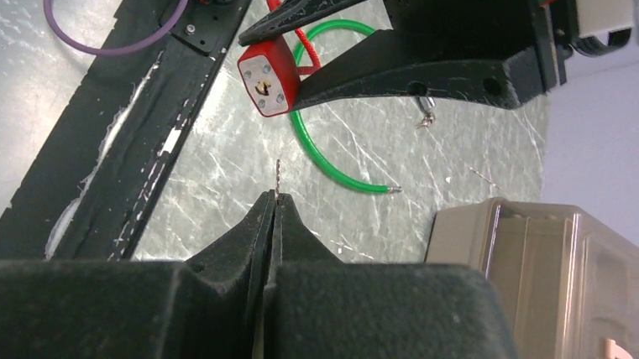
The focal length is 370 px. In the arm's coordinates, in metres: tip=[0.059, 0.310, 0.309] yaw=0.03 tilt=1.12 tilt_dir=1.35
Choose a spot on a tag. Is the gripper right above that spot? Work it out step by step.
Tag: pixel (267, 81)
Going straight down, the gripper lands at: (164, 217)
Gap right in the image ≈ 0.003 m
Gap up in the image ≈ 0.058 m
Image right, in the arm's axes = (cos(yaw), sin(yaw)) = (cos(0.03), sin(0.03)) = (1.000, 0.030)
Image up, in the arm's axes = (-sin(yaw), cos(yaw)) = (-0.030, 1.000)
Move = gap right * image right + gap up * image up = 0.003 * (1.000, 0.030) + 0.058 * (-0.030, 1.000) = (0.001, 0.058) m
Target = tip + move = (0.059, 0.310) + (0.001, 0.058) = (0.060, 0.368) m
Length of the move = sqrt(0.001^2 + 0.058^2) = 0.058 m
Lined up (within 0.02 m)? 0.058 >= 0.02, so no
